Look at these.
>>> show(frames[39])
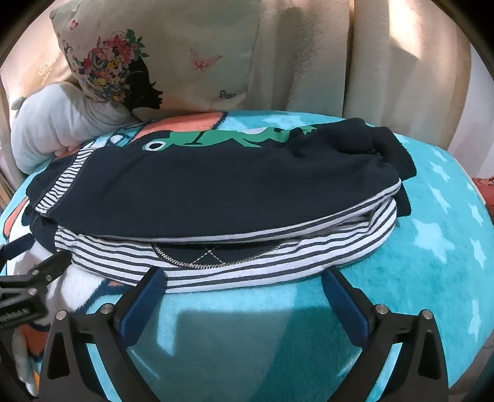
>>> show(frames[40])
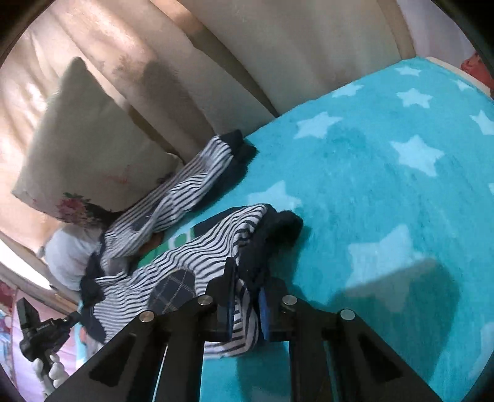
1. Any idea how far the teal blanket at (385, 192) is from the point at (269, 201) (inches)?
Around 4in
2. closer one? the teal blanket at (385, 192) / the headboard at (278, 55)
The teal blanket
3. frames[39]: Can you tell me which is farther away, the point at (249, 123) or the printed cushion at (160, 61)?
The point at (249, 123)
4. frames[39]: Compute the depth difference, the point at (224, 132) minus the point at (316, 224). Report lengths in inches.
Around 3in
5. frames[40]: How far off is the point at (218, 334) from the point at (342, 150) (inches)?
Around 7in
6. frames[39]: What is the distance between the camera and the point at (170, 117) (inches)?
Around 9in
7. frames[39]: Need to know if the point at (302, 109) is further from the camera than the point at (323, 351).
Yes
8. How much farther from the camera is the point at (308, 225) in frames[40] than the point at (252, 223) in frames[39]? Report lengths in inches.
2in
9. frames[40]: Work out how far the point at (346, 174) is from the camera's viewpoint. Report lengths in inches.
Around 6in
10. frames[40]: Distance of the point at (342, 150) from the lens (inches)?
Around 7in
